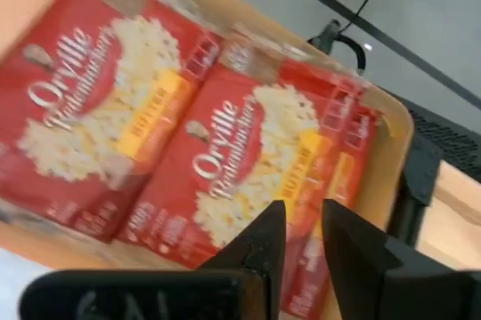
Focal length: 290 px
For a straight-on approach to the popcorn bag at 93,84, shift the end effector 114 millimetres left and 40 millimetres up.
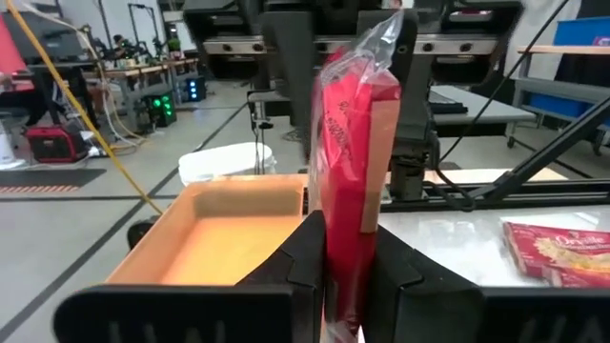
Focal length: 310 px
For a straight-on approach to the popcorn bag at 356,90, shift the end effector 1 millimetre right and 49 millimetres up.
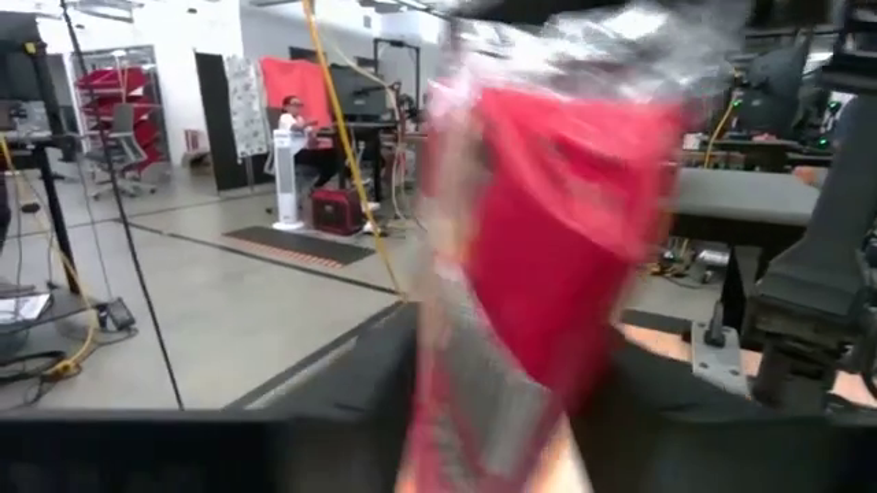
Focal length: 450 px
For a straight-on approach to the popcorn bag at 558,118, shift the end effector 9 millimetres right and 51 millimetres up.
